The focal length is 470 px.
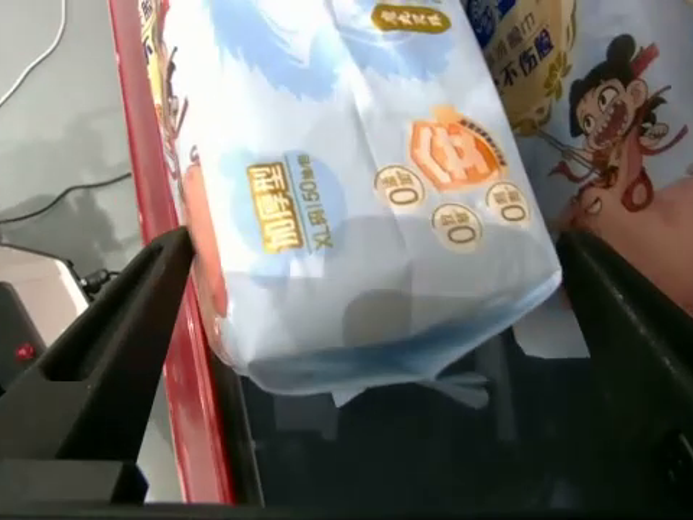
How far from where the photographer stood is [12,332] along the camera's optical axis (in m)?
0.79

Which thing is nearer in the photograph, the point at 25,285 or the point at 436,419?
the point at 436,419

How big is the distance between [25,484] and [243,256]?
0.157 feet

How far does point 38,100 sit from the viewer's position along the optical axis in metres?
1.12

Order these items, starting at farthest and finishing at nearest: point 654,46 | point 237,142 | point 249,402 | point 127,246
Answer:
1. point 127,246
2. point 249,402
3. point 654,46
4. point 237,142

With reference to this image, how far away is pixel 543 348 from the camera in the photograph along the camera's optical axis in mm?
203

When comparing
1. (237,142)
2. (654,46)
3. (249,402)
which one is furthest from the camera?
(249,402)

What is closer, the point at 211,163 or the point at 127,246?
the point at 211,163

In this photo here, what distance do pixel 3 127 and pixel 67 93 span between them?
6.53 inches

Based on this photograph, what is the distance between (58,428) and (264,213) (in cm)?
4.9

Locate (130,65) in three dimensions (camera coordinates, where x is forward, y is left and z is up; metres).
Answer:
(0.234, 0.109, 0.098)

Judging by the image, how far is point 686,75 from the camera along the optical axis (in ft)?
0.41

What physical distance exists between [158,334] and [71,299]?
841 millimetres

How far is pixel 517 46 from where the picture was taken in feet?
0.59

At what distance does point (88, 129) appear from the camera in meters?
1.12

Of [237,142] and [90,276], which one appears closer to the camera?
[237,142]

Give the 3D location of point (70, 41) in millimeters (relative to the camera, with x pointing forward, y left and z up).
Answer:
(1166, 700, 555)

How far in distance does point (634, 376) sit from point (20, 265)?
947 mm

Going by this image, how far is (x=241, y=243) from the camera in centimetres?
9.1

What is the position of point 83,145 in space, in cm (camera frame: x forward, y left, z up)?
(111.3, 63.5, 27.7)

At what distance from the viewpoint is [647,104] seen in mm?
134

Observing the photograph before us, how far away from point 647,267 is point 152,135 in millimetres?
210

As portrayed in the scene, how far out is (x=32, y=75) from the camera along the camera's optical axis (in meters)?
1.13
